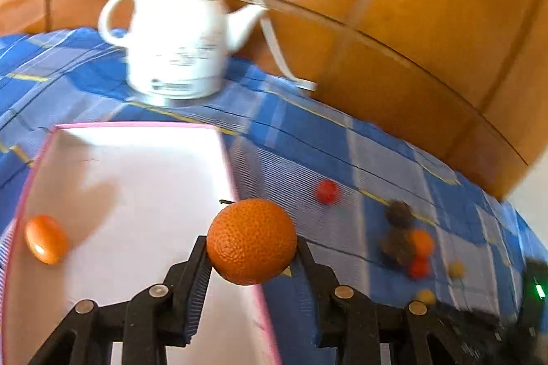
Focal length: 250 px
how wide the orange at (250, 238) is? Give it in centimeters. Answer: The orange at (250, 238): about 4 cm.
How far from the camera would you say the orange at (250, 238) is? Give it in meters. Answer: I'd estimate 0.09 m.
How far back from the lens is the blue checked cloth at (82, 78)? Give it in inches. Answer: Depth: 12 in.
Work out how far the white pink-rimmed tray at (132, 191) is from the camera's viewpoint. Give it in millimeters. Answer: Close to 222 mm.
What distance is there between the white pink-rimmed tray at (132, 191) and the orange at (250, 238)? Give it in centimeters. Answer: ~17 cm
